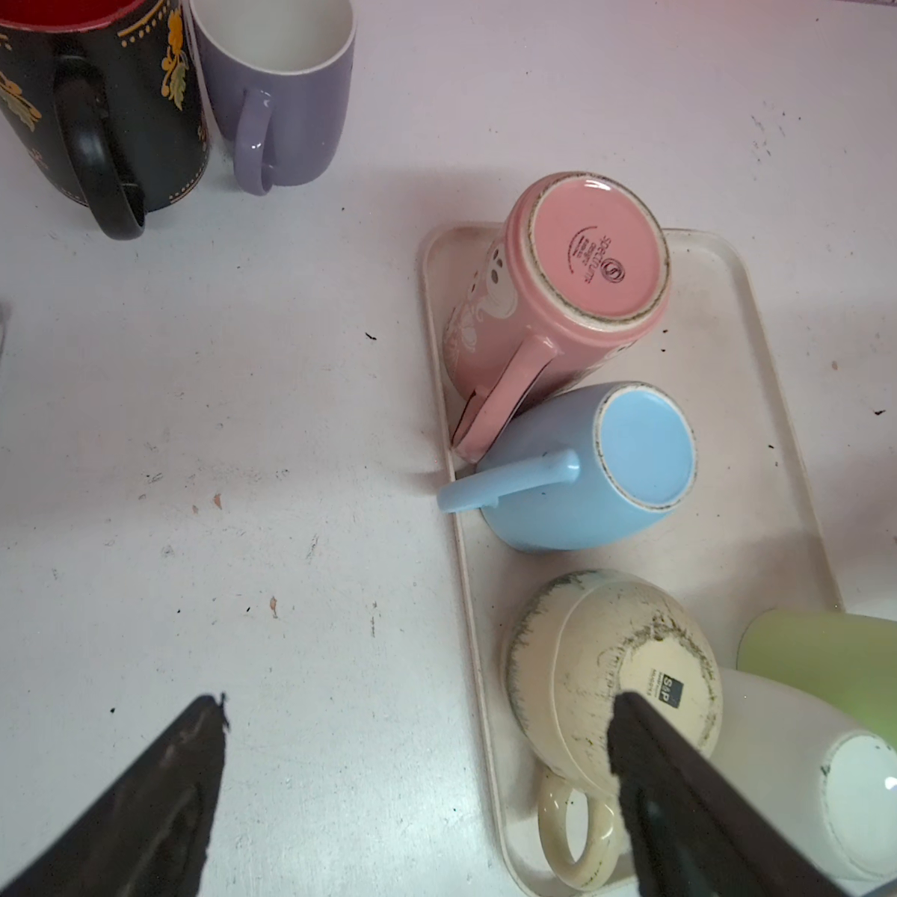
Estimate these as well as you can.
If the image is turned a quarter turn counterclockwise, does the black mug seen at (87, 66) end up lower or higher than the lavender mug seen at (291, 95)?
lower
Which direction, left or right, is a sideways-moving arm going if it passes over the black mug seen at (87, 66) before the lavender mug seen at (291, 95)?
right
